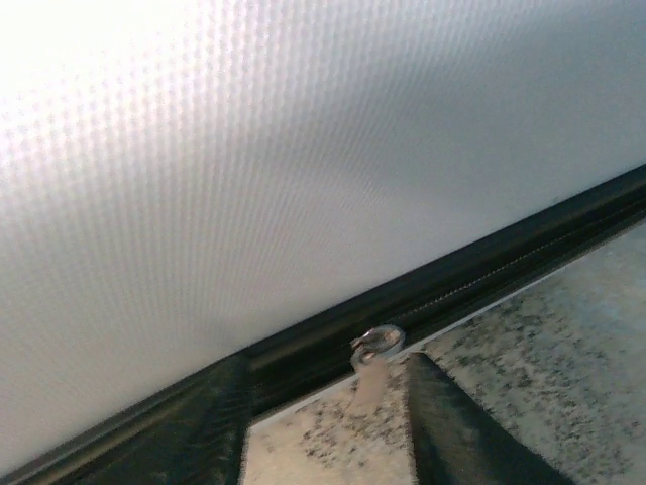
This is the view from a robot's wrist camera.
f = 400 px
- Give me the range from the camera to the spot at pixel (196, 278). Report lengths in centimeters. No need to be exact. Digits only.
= 8
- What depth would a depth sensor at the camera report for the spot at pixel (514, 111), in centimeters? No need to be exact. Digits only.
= 8
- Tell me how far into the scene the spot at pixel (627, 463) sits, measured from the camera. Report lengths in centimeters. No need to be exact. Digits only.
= 19
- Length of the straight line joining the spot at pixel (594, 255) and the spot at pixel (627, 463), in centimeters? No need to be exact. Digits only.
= 11
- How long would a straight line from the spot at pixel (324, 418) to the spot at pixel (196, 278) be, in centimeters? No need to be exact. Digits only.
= 15
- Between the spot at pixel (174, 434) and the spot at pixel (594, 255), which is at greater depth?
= spot at pixel (594, 255)
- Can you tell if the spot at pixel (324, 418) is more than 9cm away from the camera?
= Yes
